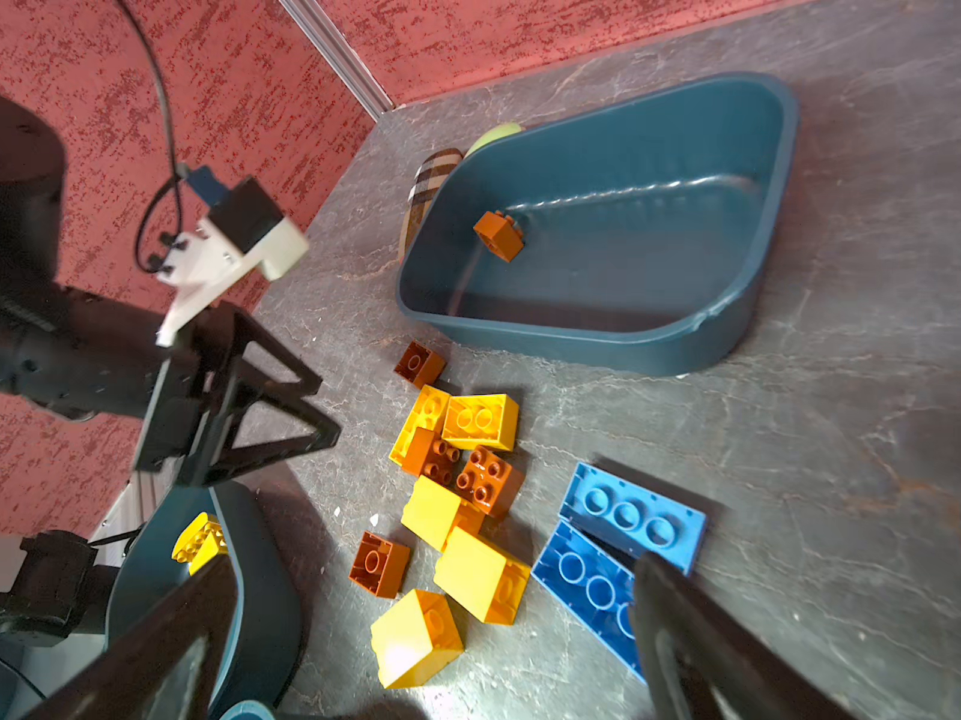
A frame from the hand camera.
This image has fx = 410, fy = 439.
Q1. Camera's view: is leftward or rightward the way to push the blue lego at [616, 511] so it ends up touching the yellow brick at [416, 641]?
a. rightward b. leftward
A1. b. leftward

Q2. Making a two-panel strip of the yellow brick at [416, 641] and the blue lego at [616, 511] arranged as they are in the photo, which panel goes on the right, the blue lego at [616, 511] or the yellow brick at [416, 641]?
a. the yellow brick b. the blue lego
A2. b. the blue lego

